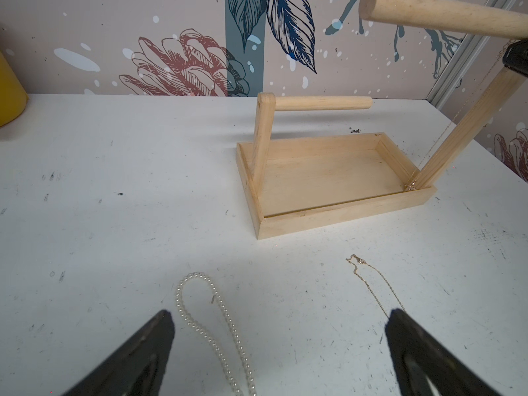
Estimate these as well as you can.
In image coordinates, must the wooden rod located at (x=287, y=103) move up or down to reach the pale natural-wood jewelry display stand located at (x=314, y=182)? Return JSON. -> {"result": "down"}
Horizontally, does moving the gripper right lead toward the pale natural-wood jewelry display stand located at (x=314, y=182)? Return JSON. -> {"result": true}
To get to the wooden rod located at (x=287, y=103), which way along the depth axis does the pale natural-wood jewelry display stand located at (x=314, y=182) move, closer to the camera or farther from it? Return JSON. -> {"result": "closer"}
